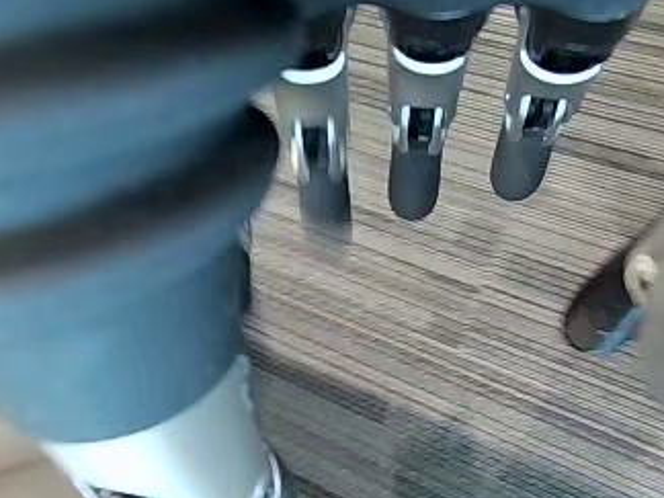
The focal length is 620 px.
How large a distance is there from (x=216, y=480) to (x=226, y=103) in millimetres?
86

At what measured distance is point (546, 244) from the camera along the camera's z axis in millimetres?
582

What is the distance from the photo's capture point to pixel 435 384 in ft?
2.048

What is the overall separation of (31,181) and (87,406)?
0.146 feet

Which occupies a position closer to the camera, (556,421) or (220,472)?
(220,472)

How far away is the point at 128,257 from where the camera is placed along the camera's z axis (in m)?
0.077

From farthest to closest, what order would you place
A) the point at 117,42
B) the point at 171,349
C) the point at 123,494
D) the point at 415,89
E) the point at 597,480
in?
the point at 597,480
the point at 415,89
the point at 123,494
the point at 171,349
the point at 117,42

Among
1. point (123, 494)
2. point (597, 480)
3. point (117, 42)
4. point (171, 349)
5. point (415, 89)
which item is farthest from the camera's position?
point (597, 480)

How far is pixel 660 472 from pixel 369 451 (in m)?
0.292

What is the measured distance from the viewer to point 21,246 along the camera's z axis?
74 mm

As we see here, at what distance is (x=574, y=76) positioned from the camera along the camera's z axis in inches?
5.08

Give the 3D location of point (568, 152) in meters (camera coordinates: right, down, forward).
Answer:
(0.216, -0.086, 0.574)

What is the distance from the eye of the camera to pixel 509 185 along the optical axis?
17.4cm

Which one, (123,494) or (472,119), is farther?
(472,119)

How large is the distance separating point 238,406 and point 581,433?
20.58 inches

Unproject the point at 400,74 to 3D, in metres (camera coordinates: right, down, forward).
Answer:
(0.015, -0.037, 0.144)

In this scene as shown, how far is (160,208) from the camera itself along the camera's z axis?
78 mm

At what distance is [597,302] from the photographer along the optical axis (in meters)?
0.491

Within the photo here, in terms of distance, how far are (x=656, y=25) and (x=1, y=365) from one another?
1.950 ft

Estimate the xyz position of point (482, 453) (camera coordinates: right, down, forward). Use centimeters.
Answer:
(15.3, 20.7, 59.7)

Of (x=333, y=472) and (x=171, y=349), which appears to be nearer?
(x=171, y=349)

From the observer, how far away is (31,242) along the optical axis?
0.074 meters

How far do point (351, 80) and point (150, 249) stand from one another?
2.065 ft
